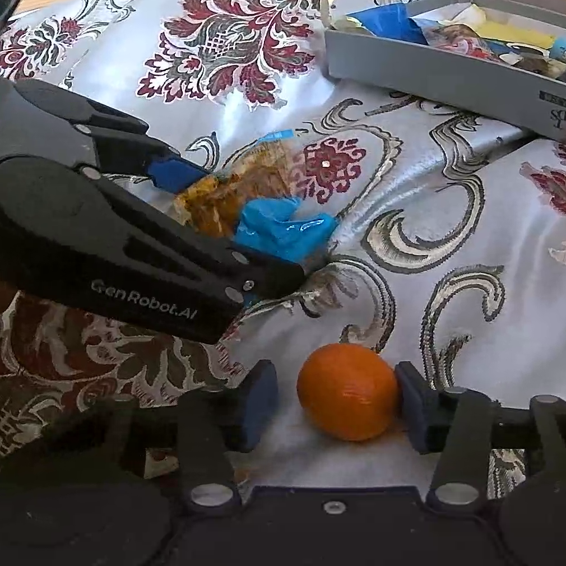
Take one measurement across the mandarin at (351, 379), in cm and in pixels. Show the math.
Real size ~ 3.3 cm
Opposite edges: (333, 436), (363, 347)
Apparent size = sqrt((363 - 333)**2 + (436 - 347)**2) = 94 px
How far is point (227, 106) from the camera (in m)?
0.266
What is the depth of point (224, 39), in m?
0.294
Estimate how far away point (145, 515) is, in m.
0.047
